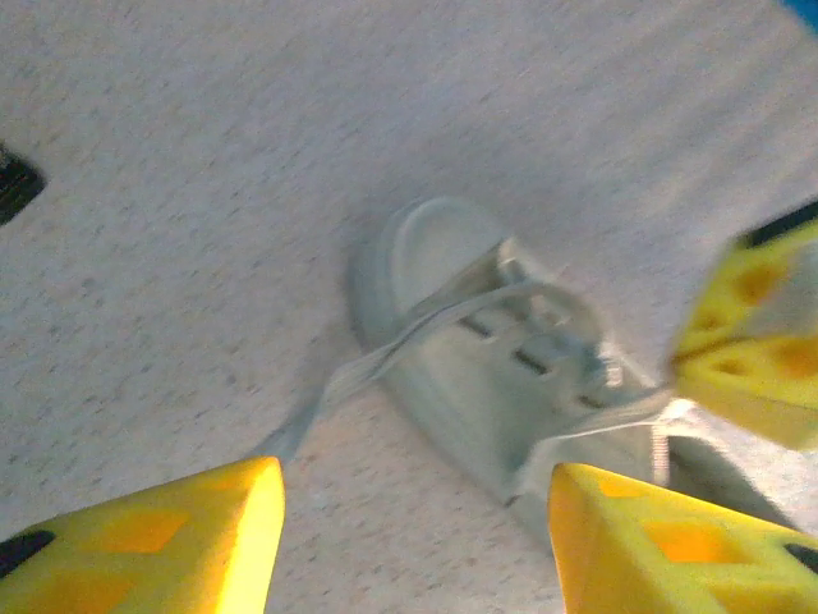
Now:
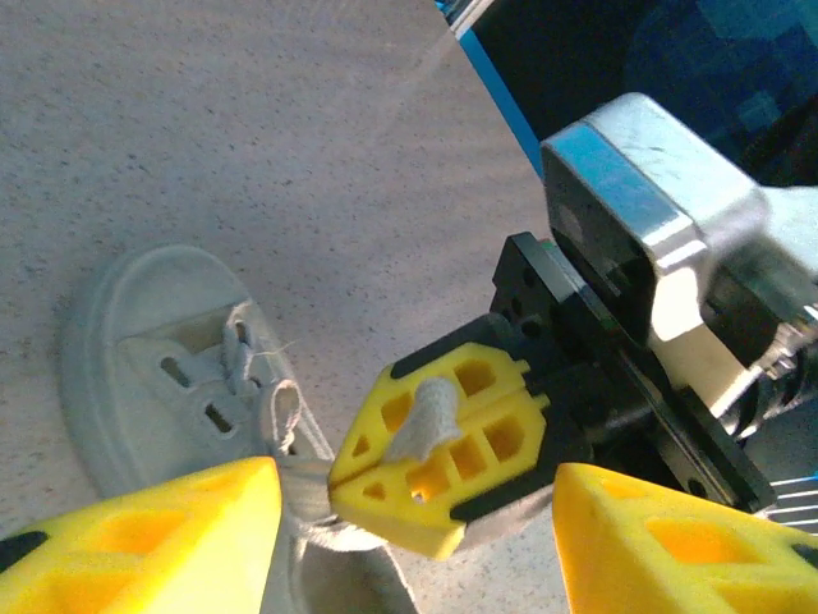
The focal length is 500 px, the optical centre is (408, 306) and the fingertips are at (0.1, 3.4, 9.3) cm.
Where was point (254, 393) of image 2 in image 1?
[558, 328]
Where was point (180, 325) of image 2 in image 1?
[459, 278]
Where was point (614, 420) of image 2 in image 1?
out of view
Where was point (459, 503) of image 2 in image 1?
out of view
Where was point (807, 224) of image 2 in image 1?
out of view
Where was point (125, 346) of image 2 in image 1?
[421, 310]
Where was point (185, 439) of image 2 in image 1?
[504, 387]
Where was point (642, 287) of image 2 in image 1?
out of view
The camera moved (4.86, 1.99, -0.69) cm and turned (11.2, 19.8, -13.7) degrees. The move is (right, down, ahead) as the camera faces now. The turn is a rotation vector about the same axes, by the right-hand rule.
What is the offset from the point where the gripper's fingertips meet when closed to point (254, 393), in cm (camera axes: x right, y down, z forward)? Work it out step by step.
In image 1: (558, 328)
Lens distortion: small
Without the rotation = (558, 328) rotated by (-11.2, -19.8, 13.7) degrees = (363, 440)
Parallax in x = 363 - 254 = 109 px
Pixels from centre = 363 - 408 = -45 px
Depth = (focal length * move right - pixels from centre * move ahead) / parallax = (500 * 4.86 - (-45) * (-0.69)) / 109 = (2430 - 31.05) / 109 = 2398.95 / 109 = 22.0 cm
Right of the camera = (x - centre x) * depth / focal length = (254 - 408) * 22.0 / 500 = -6.8 cm
Down from the camera = (y - centre y) * depth / focal length = (393 - 306) * 22.0 / 500 = 3.8 cm
Offset = (right, down, depth) - fingertips = (-6.8, 3.8, 22.0) - (0.1, 3.4, 9.3) = (-6.9, 0.4, 12.7) cm
Would closing now pinch that exact spot? no
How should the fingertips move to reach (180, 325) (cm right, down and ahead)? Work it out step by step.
In image 1: (459, 278)
Lens distortion: small
Without the rotation = (459, 278) rotated by (-11.2, -19.8, 13.7) degrees = (278, 369)
Parallax in x = 278 - 180 = 98 px
Pixels from centre = 278 - 408 = -130 px
Depth = (focal length * move right - pixels from centre * move ahead) / parallax = (500 * 4.86 - (-130) * (-0.69)) / 98 = (2430 - 89.7) / 98 = 2340.3 / 98 = 23.9 cm
Right of the camera = (x - centre x) * depth / focal length = (180 - 408) * 23.9 / 500 = -10.9 cm
Down from the camera = (y - centre y) * depth / focal length = (325 - 306) * 23.9 / 500 = 0.9 cm
Offset = (right, down, depth) - fingertips = (-10.9, 0.9, 23.9) - (0.1, 3.4, 9.3) = (-11.0, -2.5, 14.6) cm
Would closing now pinch that exact spot? no
